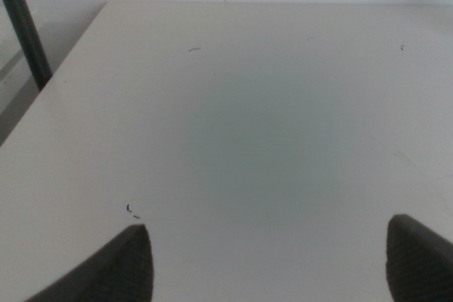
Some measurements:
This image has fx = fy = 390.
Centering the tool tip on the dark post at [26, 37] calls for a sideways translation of 9.3 inches to the left.
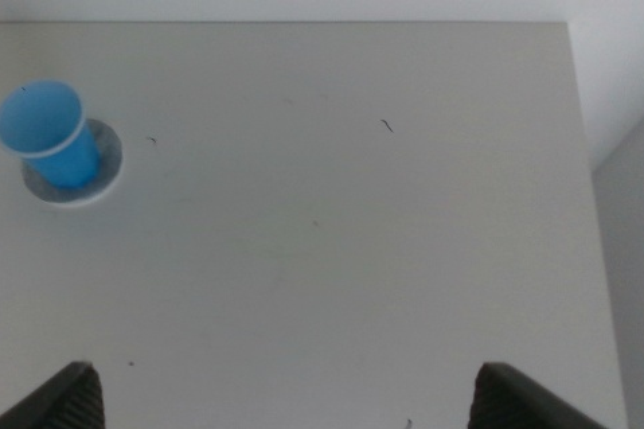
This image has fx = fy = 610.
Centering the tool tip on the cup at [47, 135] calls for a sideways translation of 6.7 inches to the left.
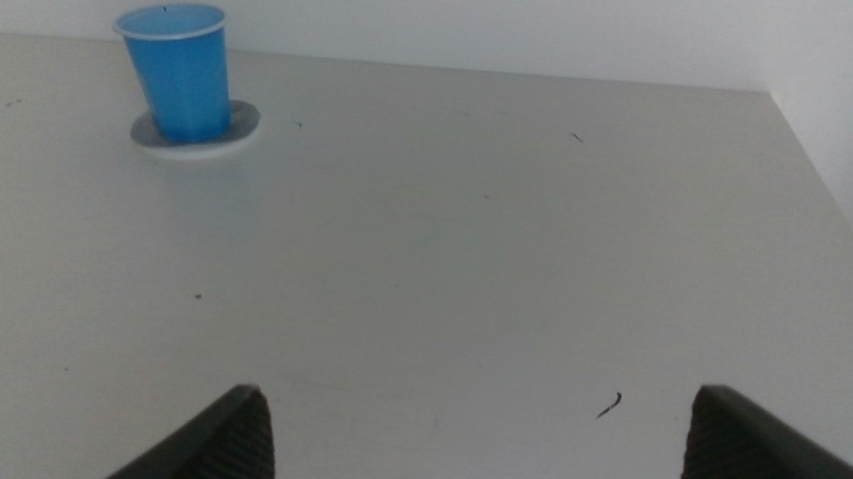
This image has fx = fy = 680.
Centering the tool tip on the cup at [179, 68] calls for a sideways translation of 7.2 inches to the left.
